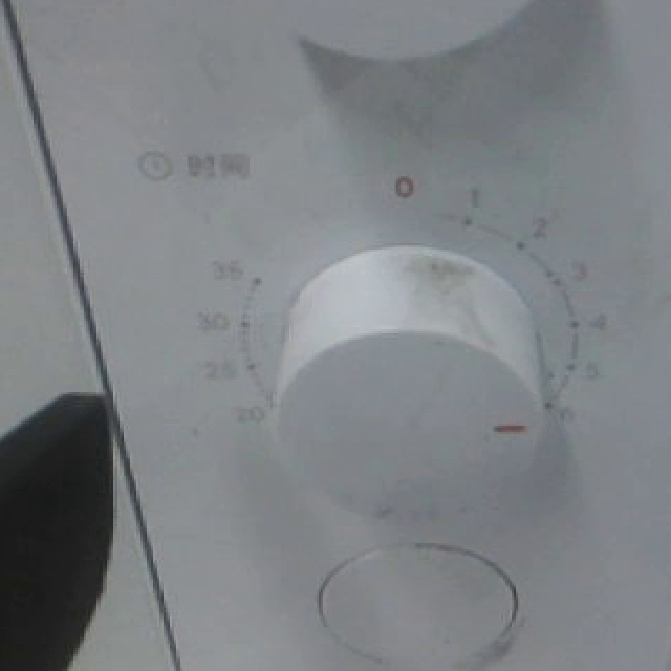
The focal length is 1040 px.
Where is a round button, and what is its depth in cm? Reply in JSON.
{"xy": [420, 607], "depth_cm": 18.8}
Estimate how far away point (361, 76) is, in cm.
12.9
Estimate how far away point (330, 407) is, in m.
0.14
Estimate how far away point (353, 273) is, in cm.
14.2
